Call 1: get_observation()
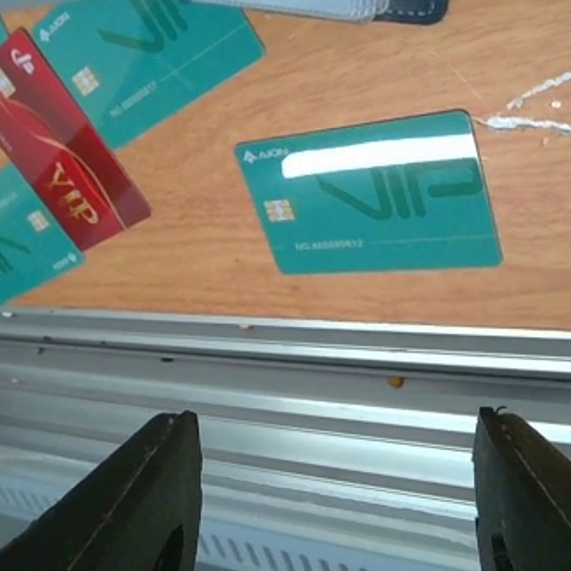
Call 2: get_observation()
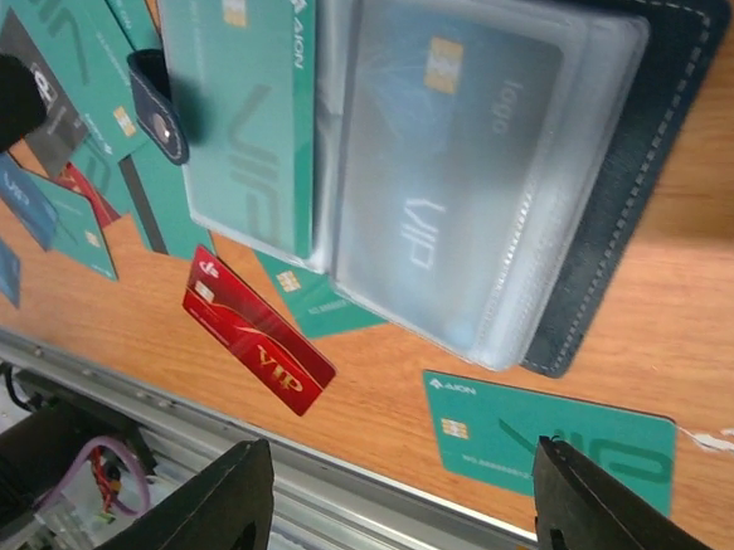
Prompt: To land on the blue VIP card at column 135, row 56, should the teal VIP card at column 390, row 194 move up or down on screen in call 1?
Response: up

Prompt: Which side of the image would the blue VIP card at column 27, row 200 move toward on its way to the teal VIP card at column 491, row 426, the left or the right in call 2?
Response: right

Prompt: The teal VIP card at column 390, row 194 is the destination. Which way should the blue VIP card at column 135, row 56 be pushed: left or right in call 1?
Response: right

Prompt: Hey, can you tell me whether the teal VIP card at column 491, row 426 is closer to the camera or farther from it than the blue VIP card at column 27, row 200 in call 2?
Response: closer

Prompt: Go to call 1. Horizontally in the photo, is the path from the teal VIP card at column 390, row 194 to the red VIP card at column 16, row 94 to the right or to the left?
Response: left

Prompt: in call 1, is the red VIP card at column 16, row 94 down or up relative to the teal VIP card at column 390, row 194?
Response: up

